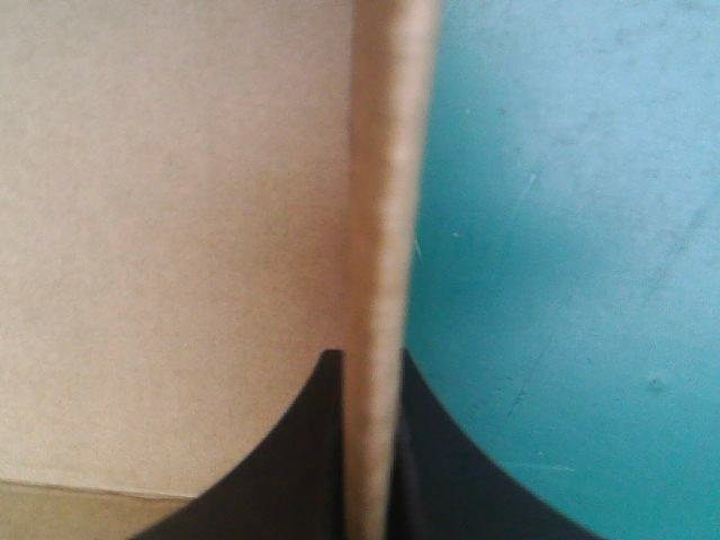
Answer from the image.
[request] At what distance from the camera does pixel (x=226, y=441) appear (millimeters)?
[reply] 178 mm
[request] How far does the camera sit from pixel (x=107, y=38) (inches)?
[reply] 5.9 in
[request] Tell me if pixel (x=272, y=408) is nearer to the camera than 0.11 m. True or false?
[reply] False
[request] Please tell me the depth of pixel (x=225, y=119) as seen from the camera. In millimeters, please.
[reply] 151 mm
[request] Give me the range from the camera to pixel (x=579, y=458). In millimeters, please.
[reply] 165 mm
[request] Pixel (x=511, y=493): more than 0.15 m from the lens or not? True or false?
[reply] False
